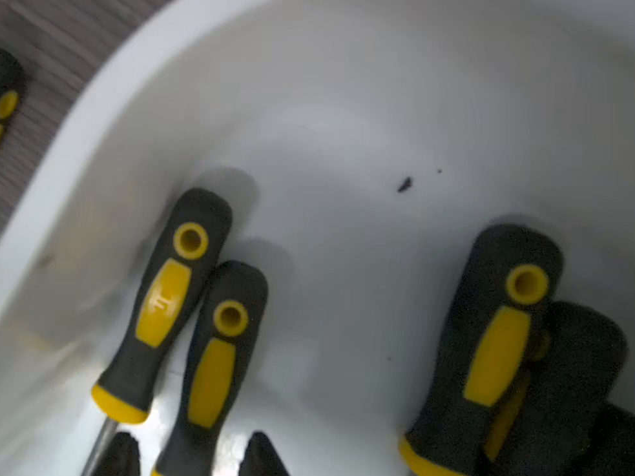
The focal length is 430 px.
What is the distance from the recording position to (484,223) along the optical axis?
0.122 m

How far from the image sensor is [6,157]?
0.109m

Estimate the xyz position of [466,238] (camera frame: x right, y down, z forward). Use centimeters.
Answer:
(3.4, 0.0, 12.2)

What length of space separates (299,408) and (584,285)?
7.6 cm

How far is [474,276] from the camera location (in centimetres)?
11.4

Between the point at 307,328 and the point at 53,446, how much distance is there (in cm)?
7.9

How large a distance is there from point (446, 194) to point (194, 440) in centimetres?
8.4

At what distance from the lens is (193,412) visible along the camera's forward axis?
4.19 inches

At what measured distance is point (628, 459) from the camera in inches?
4.50

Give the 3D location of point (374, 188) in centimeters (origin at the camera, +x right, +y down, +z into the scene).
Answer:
(1.3, -1.2, 11.8)

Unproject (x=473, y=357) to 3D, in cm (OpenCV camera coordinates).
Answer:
(3.2, 2.4, 11.1)

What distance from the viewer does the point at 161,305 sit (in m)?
0.100

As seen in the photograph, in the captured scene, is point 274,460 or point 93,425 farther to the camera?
point 93,425

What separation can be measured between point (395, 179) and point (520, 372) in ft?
0.158

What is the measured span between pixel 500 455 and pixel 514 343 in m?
0.024

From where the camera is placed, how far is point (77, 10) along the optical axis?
0.107 meters

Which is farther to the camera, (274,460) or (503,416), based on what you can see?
(503,416)

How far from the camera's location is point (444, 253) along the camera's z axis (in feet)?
0.401

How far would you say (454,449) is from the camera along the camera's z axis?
115mm

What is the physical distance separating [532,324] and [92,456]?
11.5cm

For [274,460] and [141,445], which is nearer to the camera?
[274,460]
